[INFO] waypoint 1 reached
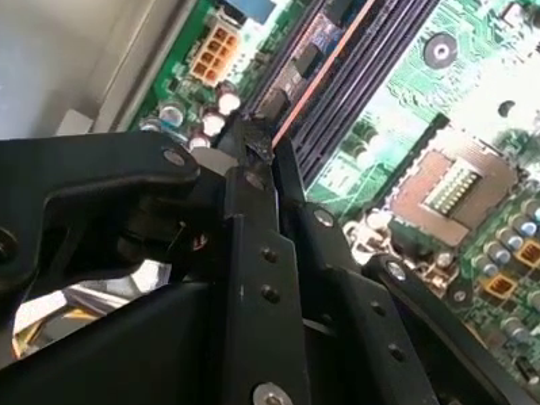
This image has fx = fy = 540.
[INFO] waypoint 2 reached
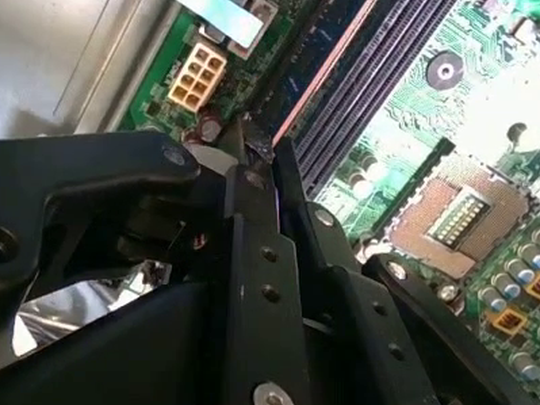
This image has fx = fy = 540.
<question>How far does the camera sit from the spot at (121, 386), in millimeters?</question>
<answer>Roughly 65 mm</answer>
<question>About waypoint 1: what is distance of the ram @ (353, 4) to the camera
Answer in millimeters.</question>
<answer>Roughly 164 mm</answer>
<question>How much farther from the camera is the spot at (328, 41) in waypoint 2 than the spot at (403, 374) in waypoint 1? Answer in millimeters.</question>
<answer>64 mm</answer>
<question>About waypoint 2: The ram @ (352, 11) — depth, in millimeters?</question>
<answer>Roughly 141 mm</answer>
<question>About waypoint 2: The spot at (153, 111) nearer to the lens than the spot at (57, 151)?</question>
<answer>No</answer>
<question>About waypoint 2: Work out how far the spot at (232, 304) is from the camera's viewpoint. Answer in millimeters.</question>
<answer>Roughly 79 mm</answer>
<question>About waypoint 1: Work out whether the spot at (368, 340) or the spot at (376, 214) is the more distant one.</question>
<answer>The spot at (376, 214)</answer>
